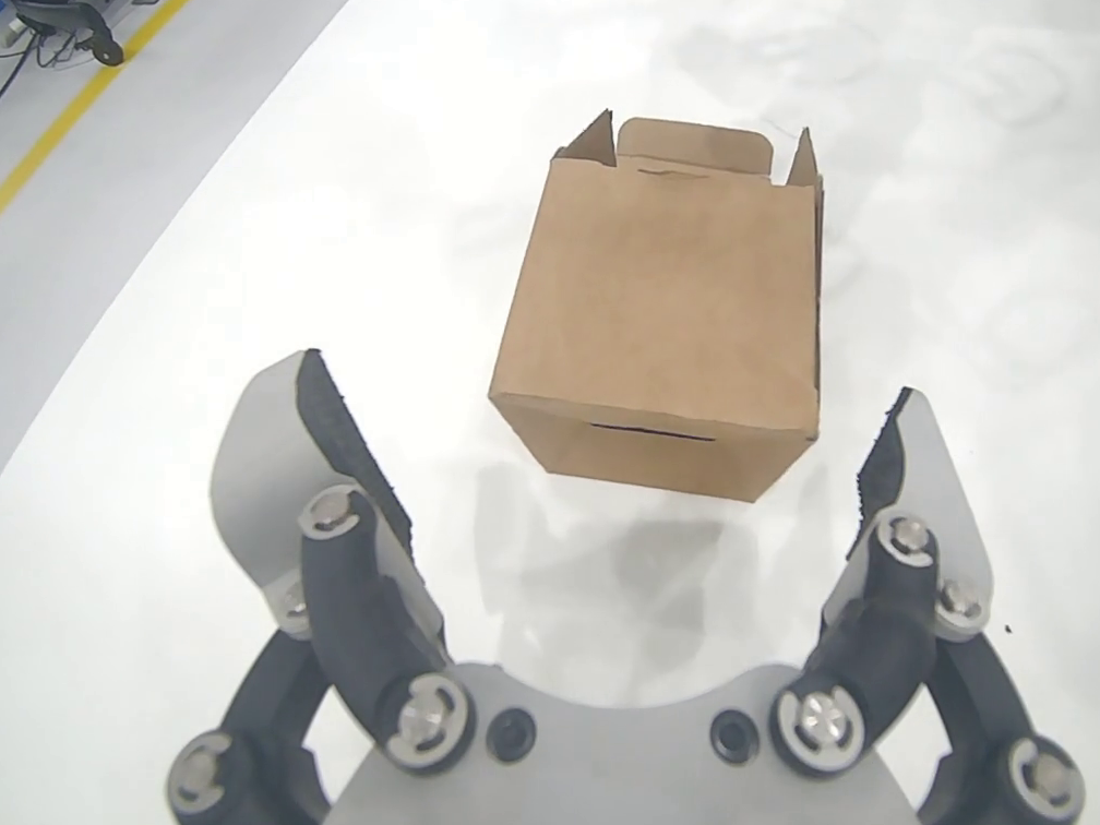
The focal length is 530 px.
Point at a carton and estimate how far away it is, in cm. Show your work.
Position in the image: (669, 310)
Opposite edges: (515, 290), (818, 321)
Apparent size = √((818 − 515)² + (321 − 290)²) = 305 px
Physical size ≈ 7.3 cm
Depth = focal length × physical size ÷ apparent size = 530 × 7.3 ÷ 305 = 12.7 cm
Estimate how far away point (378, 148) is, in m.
0.276
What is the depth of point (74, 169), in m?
1.191
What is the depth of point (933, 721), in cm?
16.1
